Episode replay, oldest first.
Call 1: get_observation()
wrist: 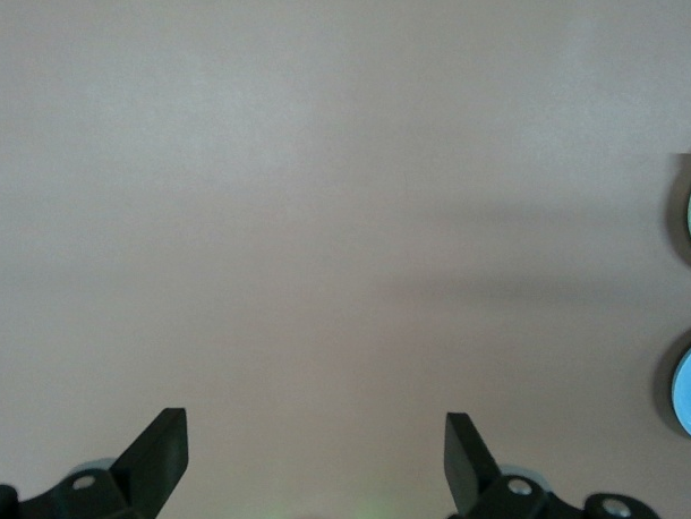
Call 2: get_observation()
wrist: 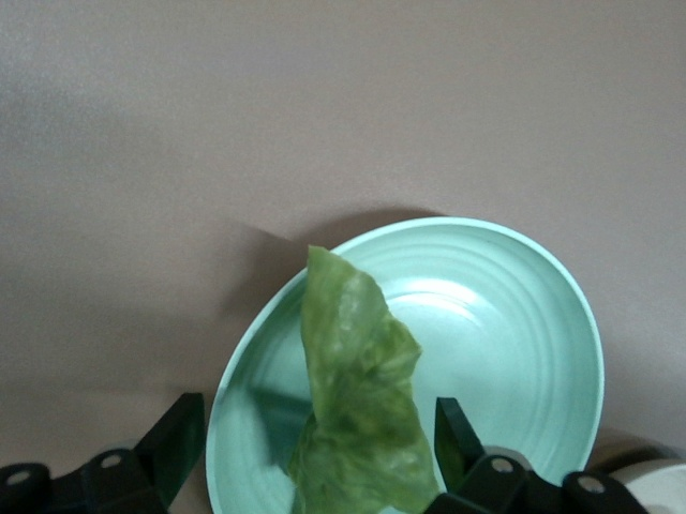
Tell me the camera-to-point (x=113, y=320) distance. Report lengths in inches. Approximately 6.6 in.
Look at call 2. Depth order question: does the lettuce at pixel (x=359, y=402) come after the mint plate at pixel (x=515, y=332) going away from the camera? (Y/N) N
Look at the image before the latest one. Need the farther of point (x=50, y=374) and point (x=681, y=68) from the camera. Probably point (x=50, y=374).
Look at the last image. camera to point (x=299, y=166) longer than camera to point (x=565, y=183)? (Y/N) N
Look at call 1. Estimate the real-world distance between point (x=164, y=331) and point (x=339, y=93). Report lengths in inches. About 15.8 in, straight-line.
